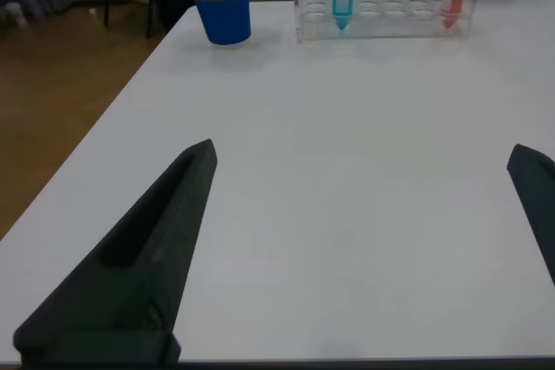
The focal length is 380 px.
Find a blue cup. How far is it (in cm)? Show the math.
Pixel: (221, 20)
Edge pixels: (196, 5), (248, 2)
Size in the image = √((248 - 196)² + (5 - 2)²) = 52 px
Actual size ≈ 6.3 cm
Distance from the camera = focal length · actual size / size in the image = 380 · 6.3 / 52 = 46.0 cm
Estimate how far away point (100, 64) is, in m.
2.043
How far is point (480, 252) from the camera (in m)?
0.261
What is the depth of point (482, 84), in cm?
42.2
